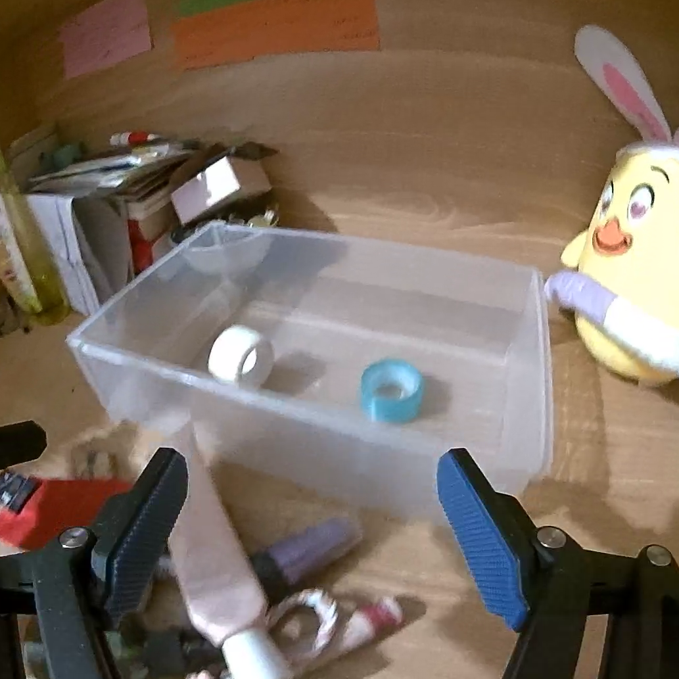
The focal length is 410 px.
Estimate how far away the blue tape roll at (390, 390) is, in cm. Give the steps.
Actual size ≈ 4.0 cm
Opposite edges: (359, 387), (423, 395)
Size in the image = sqrt((423 - 359)^2 + (395 - 387)^2) = 64 px
Distance = focal length * actual size / size in the image = 410 * 4.0 / 64 = 25.6 cm
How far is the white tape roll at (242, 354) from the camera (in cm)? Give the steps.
Actual size ≈ 4.1 cm
Opposite edges: (211, 346), (272, 365)
Size in the image = sqrt((272 - 211)^2 + (365 - 346)^2) = 64 px
Distance = focal length * actual size / size in the image = 410 * 4.1 / 64 = 26.3 cm
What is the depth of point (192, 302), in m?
0.312
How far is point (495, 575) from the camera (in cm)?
6.9
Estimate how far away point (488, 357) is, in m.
0.284
